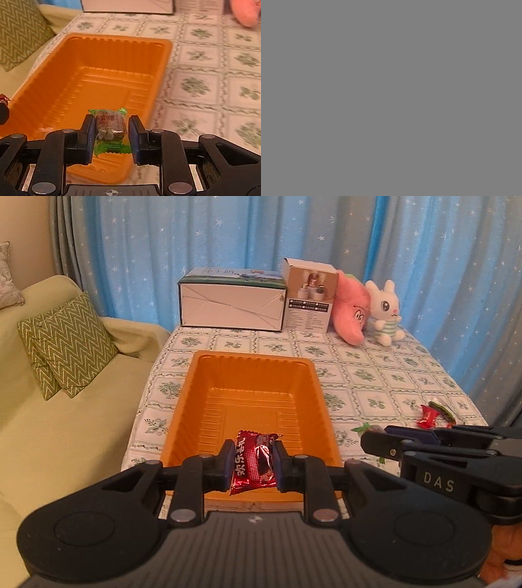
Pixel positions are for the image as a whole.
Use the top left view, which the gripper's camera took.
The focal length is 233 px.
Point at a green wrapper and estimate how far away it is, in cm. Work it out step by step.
Position in the image: (109, 125)
Endpoints: (108, 109), (112, 153)
Apparent size = √((112 − 108)² + (153 − 109)²) = 44 px
Physical size ≈ 2.7 cm
Depth = focal length × physical size ÷ apparent size = 233 × 2.7 ÷ 44 = 14.3 cm
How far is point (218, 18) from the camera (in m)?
0.558
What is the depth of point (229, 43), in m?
0.467
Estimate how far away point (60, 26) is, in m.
1.278
